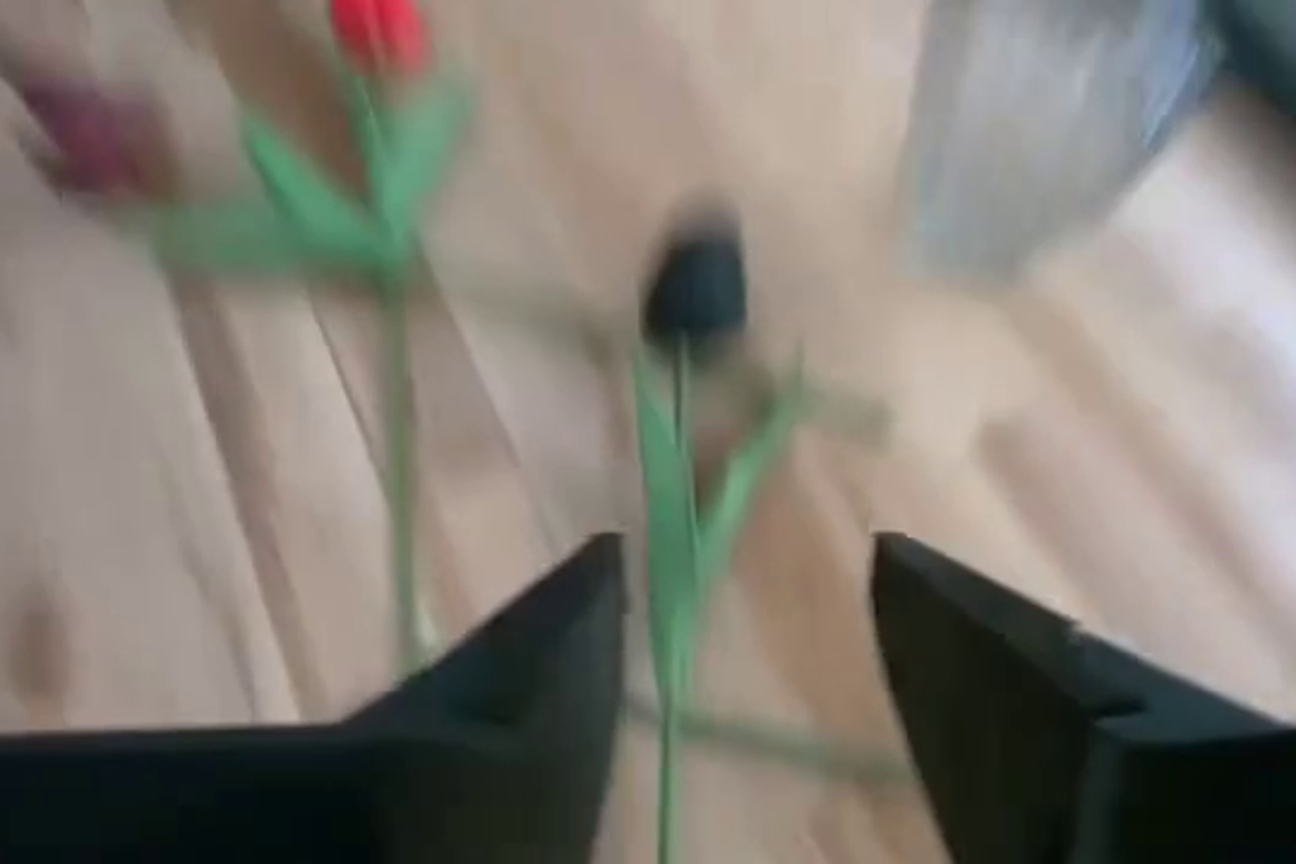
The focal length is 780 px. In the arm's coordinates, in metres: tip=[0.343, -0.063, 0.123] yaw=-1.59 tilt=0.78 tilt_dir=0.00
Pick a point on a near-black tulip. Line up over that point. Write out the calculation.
Near-black tulip: pixel (694, 284)
Where the gripper would land: (733, 678)
Offset right in the image ~ -0.012 m
Offset up in the image ~ 0.123 m
Image right, in the arm's axes = (cos(yaw), sin(yaw)) = (cos(-1.59), sin(-1.59)) = (-0.019, -1.000)
Image up, in the arm's axes = (-sin(yaw), cos(yaw)) = (1.000, -0.019)
Move = offset right * image right + offset up * image up = -0.012 * (-0.019, -1.000) + 0.123 * (1.000, -0.019) = (0.123, 0.010) m
Goal = tip + move = (0.343, -0.063) + (0.123, 0.010) = (0.466, -0.053) m
Length of the move = sqrt(0.123**2 + 0.010**2) = 0.123 m
Lined up to begin with (within 0.02 m)? 0.123 >= 0.02, so no
